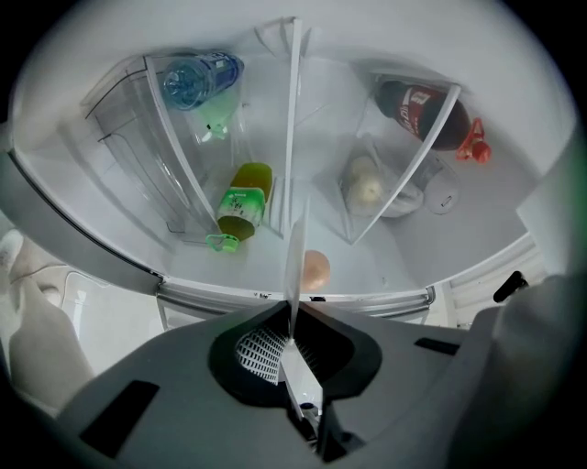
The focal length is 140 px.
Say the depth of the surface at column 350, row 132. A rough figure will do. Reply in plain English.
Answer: About 36 centimeters from the camera.
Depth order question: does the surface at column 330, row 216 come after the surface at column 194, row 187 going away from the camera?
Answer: Yes.
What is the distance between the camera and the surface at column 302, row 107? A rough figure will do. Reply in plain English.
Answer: Depth: 31 centimeters.
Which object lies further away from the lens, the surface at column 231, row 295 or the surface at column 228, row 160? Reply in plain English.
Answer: The surface at column 228, row 160 is the farther one.
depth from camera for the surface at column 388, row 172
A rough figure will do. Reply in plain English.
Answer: The depth is 34 centimeters.
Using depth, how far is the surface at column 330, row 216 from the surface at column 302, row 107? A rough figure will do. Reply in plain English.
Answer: Roughly 34 centimeters in a straight line.
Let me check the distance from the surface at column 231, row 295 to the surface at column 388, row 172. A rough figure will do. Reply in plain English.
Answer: Approximately 54 centimeters.
